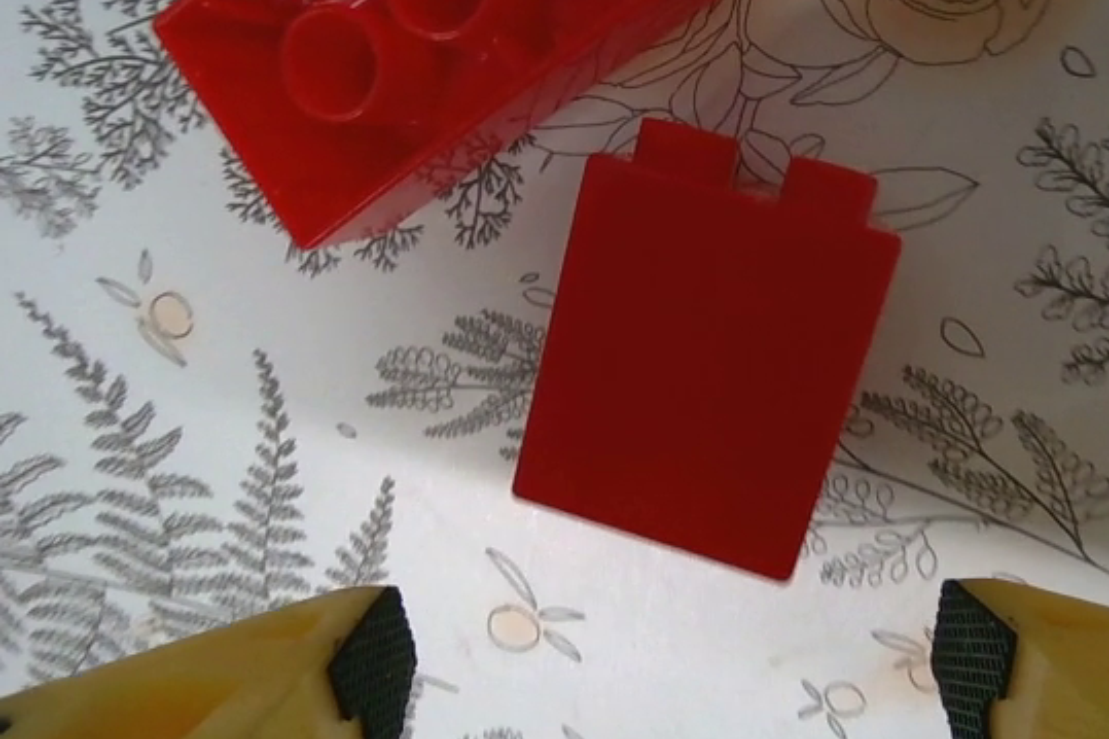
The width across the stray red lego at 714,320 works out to 0.03 m.
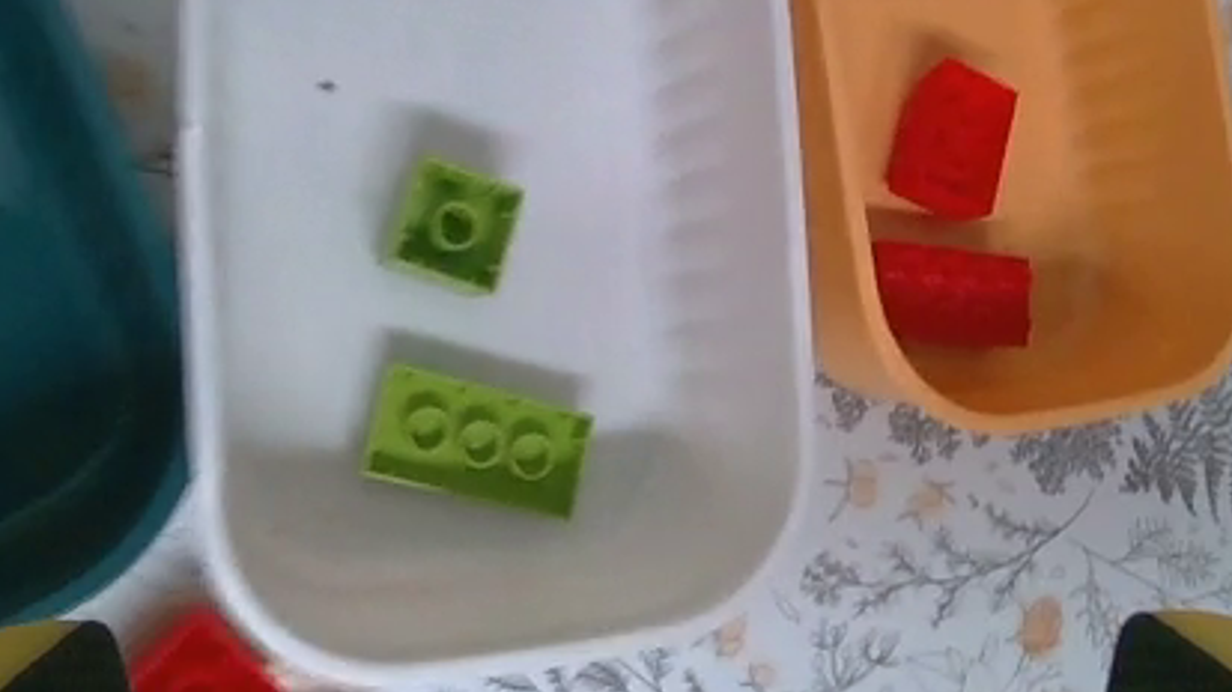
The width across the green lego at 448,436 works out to 0.03 m.
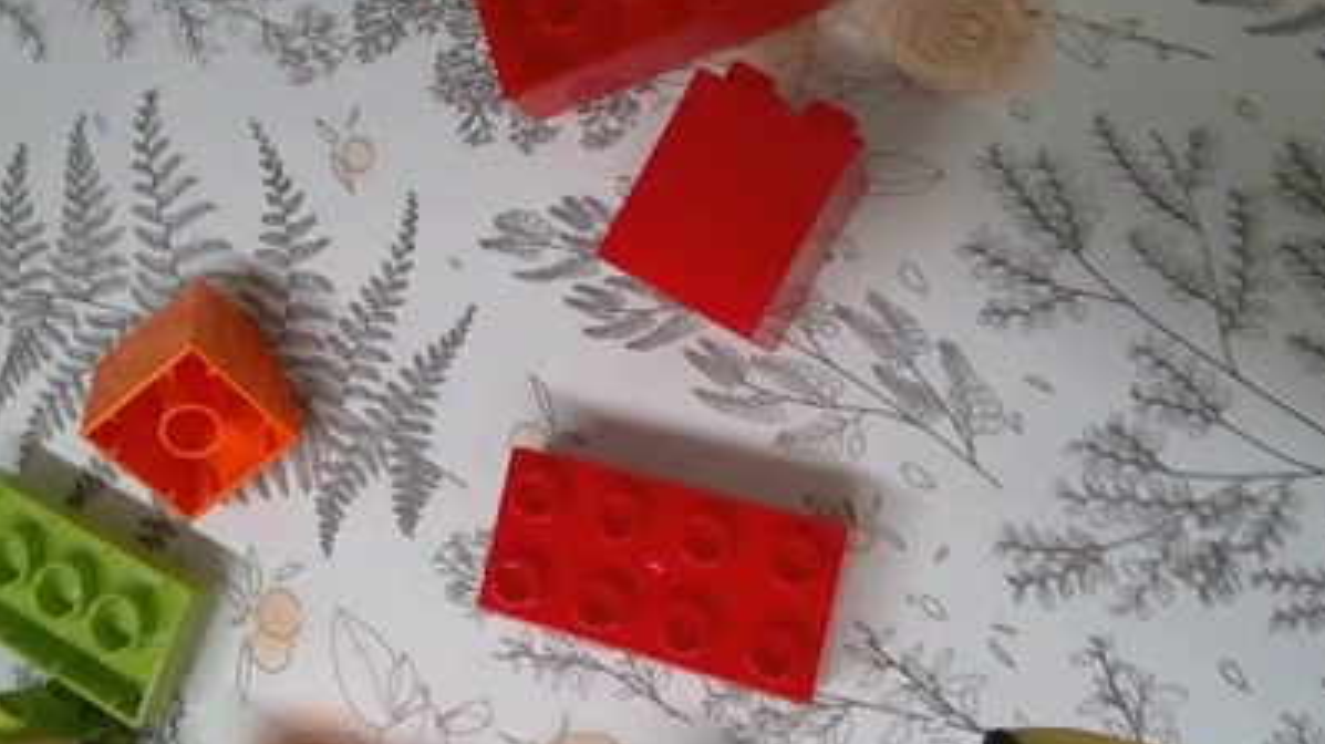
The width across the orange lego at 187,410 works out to 0.04 m.
